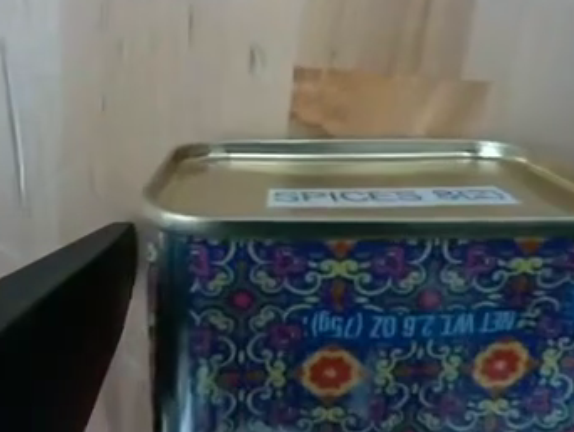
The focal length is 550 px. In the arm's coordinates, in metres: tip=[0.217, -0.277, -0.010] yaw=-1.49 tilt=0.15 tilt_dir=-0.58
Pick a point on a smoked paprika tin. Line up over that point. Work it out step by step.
Smoked paprika tin: pixel (391, 276)
Spot straight below the gripper: (328, 244)
Error right in the image ≈ 0.001 m
Error up in the image ≈ 0.012 m (measured parallel to the ground, though from here the point appears below the landing spot)
Image right, in the arm's axes = (cos(yaw), sin(yaw)) = (cos(-1.49), sin(-1.49)) = (0.081, -0.997)
Image up, in the arm's axes = (-sin(yaw), cos(yaw)) = (0.997, 0.081)
Move = error right · image right + error up · image up = 0.001 · (0.081, -0.997) + 0.012 · (0.997, 0.081) = (0.012, 0.000) m
New position = tip + move = (0.217, -0.277) + (0.012, 0.000) = (0.229, -0.277) m
Length of the move = √(0.012² + 0.000²) = 0.012 m
Already lined up (within 0.02 m)? 0.012 < 0.02, so yes
